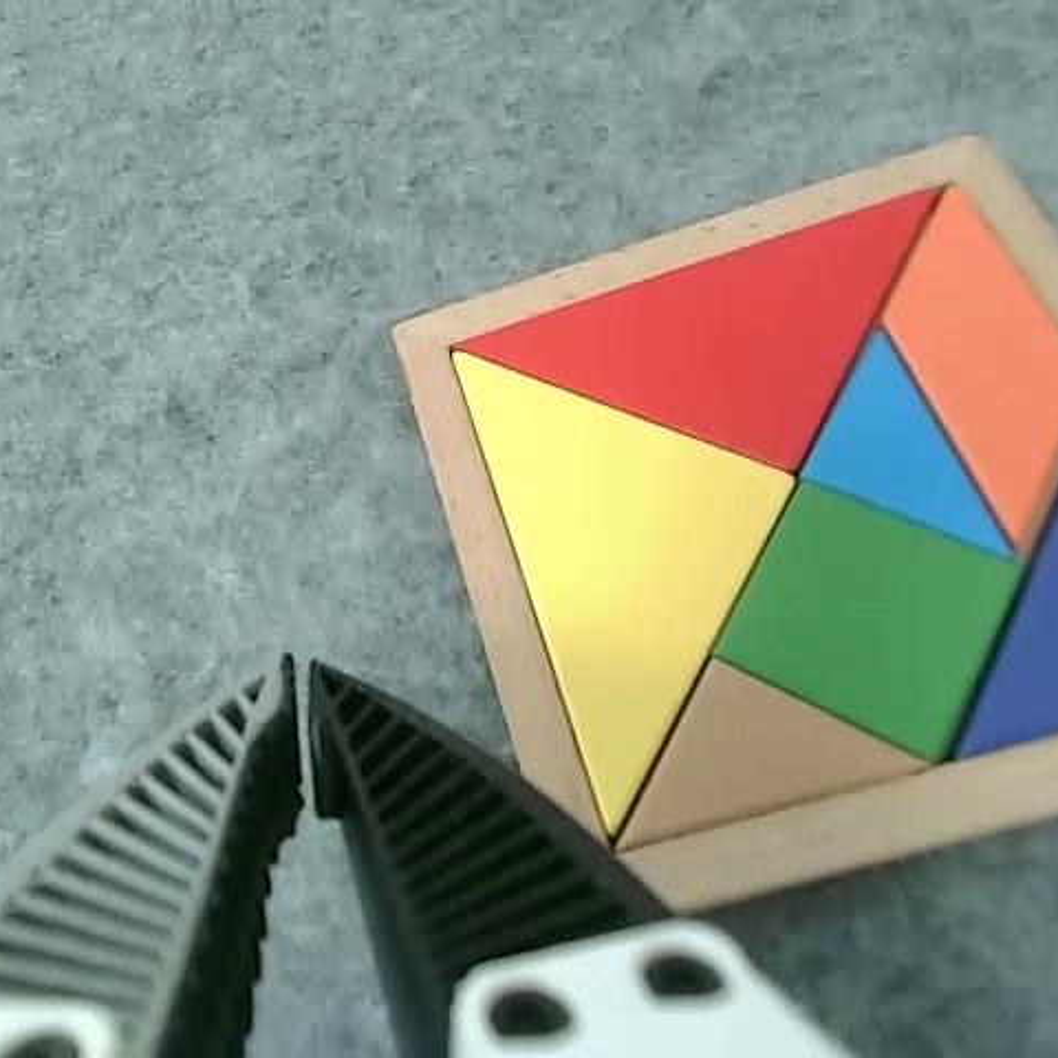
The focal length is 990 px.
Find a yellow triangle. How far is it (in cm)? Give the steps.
Pixel: (640, 523)
Edges: (529, 595), (776, 514)
Apparent size = √((776 − 529)² + (595 − 514)²) = 260 px
Physical size ≈ 4.4 cm
Distance = focal length × physical size ÷ apparent size = 990 × 4.4 ÷ 260 = 16.8 cm
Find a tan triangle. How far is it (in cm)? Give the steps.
Pixel: (752, 750)
Edges: (737, 671), (773, 810)
Apparent size = √((773 − 737)² + (810 − 671)²) = 144 px
Physical size ≈ 2.2 cm
Distance = focal length × physical size ÷ apparent size = 990 × 2.2 ÷ 144 = 15.1 cm
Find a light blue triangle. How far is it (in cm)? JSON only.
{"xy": [884, 450], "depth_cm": 17.1}
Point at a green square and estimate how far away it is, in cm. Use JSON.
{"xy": [869, 616], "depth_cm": 15.9}
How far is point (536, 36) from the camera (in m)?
0.246
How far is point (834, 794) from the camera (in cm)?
15.1
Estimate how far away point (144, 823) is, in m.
0.095
